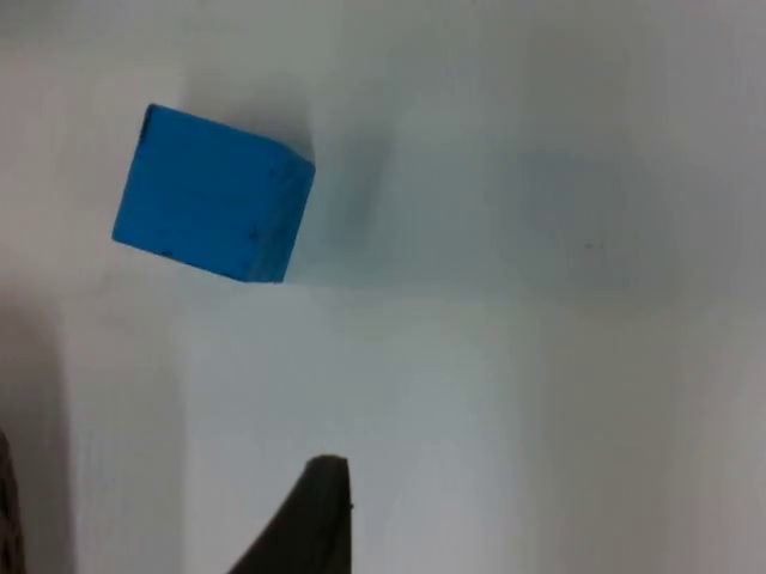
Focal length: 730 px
Input: need width of the blue cube at pixel (213, 195)
Output: About 63 mm, judging by the image.
Input: What's the camera depth reading for the blue cube at pixel (213, 195)?
Output: About 240 mm from the camera.
